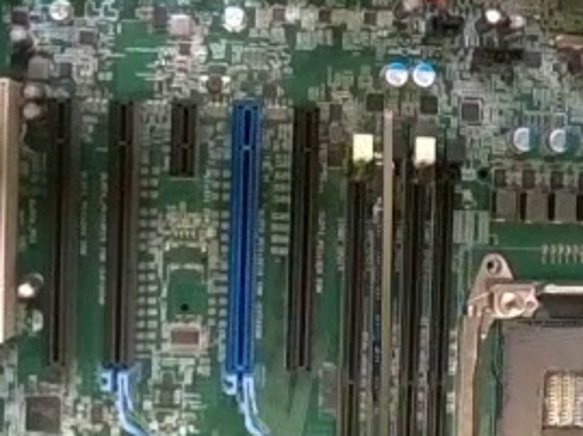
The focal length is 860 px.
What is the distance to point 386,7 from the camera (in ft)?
0.968

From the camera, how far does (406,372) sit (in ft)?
0.971

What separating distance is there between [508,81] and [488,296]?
2.97 inches

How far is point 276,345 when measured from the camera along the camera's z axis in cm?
29.7

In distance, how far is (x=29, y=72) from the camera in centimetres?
28.8

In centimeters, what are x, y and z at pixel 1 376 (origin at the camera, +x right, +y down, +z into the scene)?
(-9.9, 5.4, 29.3)

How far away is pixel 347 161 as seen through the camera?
0.969 feet

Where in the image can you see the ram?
(386, 276)

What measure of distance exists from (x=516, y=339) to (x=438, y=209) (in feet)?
0.177

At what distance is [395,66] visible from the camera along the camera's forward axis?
0.287 meters

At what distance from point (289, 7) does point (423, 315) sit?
11.6cm

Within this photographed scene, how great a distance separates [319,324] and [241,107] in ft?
0.259

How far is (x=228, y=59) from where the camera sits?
29.3 centimetres

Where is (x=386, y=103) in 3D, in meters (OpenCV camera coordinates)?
(0.033, -0.040, 0.296)

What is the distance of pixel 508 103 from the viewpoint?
0.977ft
